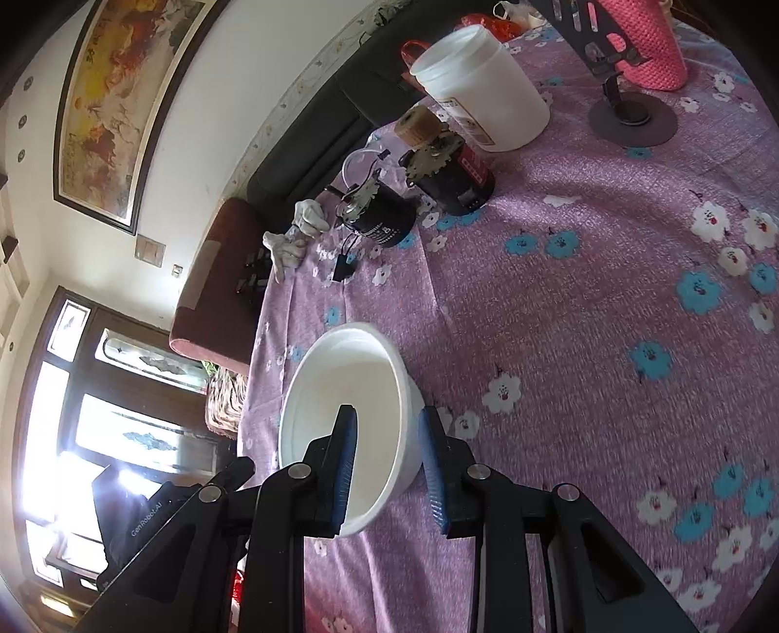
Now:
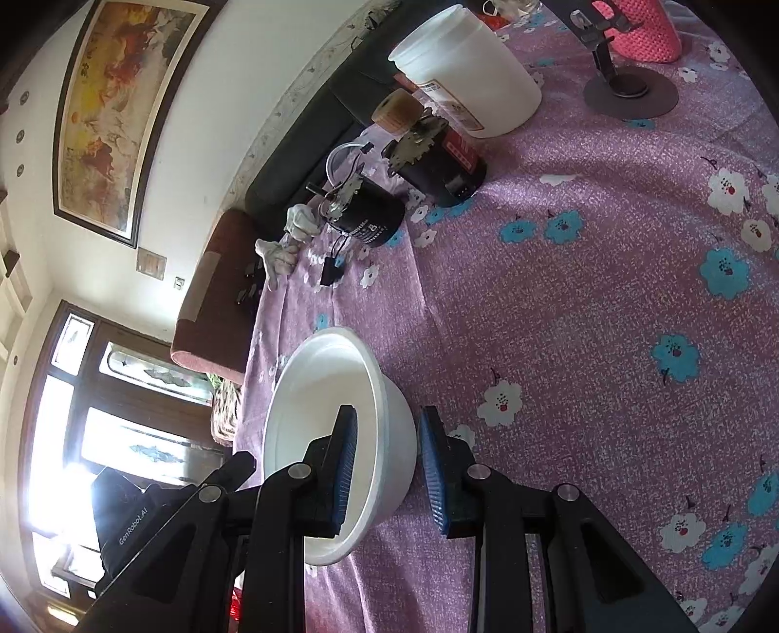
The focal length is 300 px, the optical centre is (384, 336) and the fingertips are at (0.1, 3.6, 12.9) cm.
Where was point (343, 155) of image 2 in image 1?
[357, 158]
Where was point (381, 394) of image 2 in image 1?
[403, 380]
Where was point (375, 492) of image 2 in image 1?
[398, 467]
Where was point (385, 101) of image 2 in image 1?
[407, 116]
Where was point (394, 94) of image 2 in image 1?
[415, 109]
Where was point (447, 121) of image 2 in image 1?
[462, 138]
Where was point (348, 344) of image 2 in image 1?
[369, 337]
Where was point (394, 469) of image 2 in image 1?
[410, 448]
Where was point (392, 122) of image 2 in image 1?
[413, 137]
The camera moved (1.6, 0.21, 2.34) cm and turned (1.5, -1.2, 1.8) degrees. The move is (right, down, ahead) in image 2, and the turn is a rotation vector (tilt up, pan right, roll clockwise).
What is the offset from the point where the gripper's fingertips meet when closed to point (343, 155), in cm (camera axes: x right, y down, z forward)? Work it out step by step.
Same point in image 1: (357, 158)
Lens distortion: too large to triangulate
Depth ≈ 26.6 cm
Right of the camera ≈ -4.3 cm
Down from the camera ≈ -18.6 cm
From the fingertips = (right, down, depth) − fingertips = (-4.3, -18.6, 26.6) − (0.1, 3.6, 12.9) = (-4.4, -22.2, 13.7) cm
Between the fingers? no
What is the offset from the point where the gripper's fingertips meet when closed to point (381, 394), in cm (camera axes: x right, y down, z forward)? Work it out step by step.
Same point in image 1: (403, 380)
Lens distortion: small
Corrected for the turn = (403, 380) rotated by (-1.5, 1.2, -1.8) degrees = (411, 387)
Parallax in x = 411 − 381 = 30 px
Pixels from centre = 411 − 384 = 27 px
Depth = (focal length × move right − pixels from centre × move ahead) / parallax = (300 × 1.6 − 27 × 2.34) / 30 = (480 − 63.18) / 30 = 416.82 / 30 = 13.9 cm
Right of the camera = (x − centre x) × depth / focal length = (381 − 384) × 13.9 / 300 = -0.1 cm
Down from the camera = (y − centre y) × depth / focal length = (394 − 336) × 13.9 / 300 = 2.7 cm
From the fingertips = (right, down, depth) − fingertips = (-0.1, 2.7, 13.9) − (0.1, 3.6, 12.9) = (-0.2, -0.9, 1.0) cm
Between the fingers? maybe
